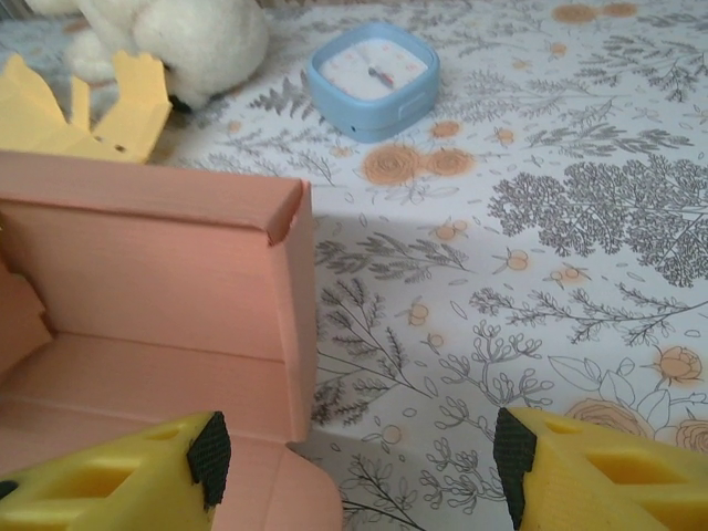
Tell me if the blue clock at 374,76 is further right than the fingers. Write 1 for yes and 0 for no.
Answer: 1
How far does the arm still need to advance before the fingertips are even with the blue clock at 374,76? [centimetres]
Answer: Roughly 30.0 centimetres
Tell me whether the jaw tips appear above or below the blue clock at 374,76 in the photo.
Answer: Below
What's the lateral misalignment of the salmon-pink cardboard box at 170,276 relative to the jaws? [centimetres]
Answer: Left: 8.1 centimetres
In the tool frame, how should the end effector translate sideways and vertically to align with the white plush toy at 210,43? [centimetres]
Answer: Left: 11.7 centimetres, up: 8.7 centimetres
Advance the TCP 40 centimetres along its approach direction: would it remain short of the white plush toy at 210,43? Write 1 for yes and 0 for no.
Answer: 0
